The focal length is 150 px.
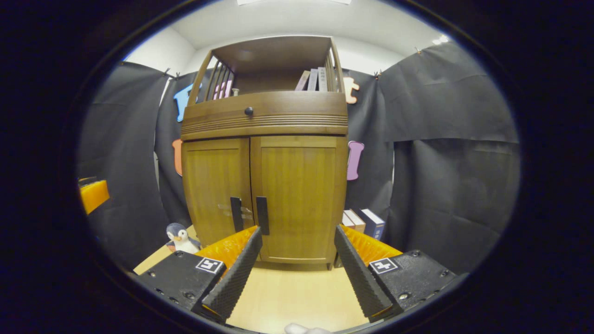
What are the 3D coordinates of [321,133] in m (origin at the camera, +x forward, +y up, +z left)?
(0.395, 0.116, -0.065)

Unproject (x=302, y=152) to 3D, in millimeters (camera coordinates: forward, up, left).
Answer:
(398, 56, -12)

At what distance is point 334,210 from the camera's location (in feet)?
1.373

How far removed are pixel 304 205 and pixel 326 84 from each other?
0.598m

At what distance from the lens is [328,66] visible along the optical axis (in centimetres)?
52.7

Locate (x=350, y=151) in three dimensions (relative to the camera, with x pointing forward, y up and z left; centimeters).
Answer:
(94.1, 14.6, -35.0)

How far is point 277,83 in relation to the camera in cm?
73.2

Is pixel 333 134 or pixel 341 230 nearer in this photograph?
pixel 341 230

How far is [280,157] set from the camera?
403 mm

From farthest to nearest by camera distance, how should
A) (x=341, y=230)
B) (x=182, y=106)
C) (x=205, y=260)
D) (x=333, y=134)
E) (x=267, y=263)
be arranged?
(x=182, y=106), (x=267, y=263), (x=333, y=134), (x=341, y=230), (x=205, y=260)

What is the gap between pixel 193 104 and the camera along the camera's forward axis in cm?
40.4

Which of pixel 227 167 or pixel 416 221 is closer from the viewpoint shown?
pixel 227 167

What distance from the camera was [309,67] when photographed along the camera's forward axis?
677mm

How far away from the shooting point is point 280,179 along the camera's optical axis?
1.351 ft

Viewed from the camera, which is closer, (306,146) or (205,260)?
(205,260)

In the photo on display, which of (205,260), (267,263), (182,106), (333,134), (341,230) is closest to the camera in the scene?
(205,260)

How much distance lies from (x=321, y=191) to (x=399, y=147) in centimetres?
85.8

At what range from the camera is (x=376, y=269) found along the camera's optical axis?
2.42 inches

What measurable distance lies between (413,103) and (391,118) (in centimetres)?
26.0

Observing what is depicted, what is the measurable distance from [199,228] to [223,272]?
54.8 cm

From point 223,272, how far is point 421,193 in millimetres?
965

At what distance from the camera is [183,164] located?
40.1 cm
